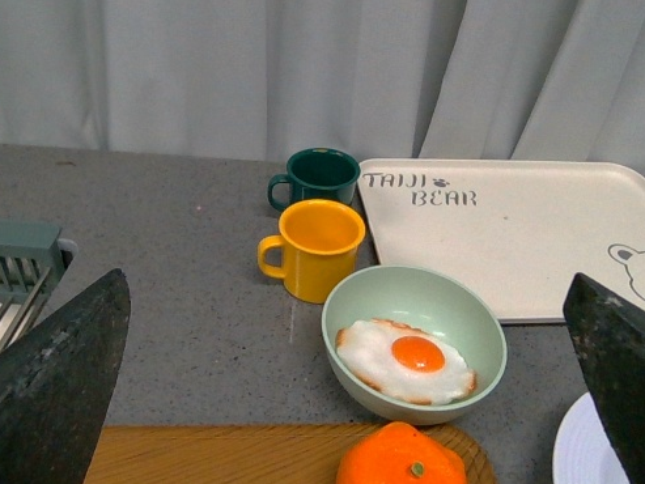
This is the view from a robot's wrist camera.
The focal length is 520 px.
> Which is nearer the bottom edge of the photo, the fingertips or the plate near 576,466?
The plate near 576,466 is closer to the bottom edge than the fingertips.
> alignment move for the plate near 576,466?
I'd say 17.0 centimeters to the right and 25.0 centimeters down.
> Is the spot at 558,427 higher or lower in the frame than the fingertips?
In the frame, the spot at 558,427 appears lower than the fingertips.
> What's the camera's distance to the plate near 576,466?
Estimated at 33.1 centimeters.
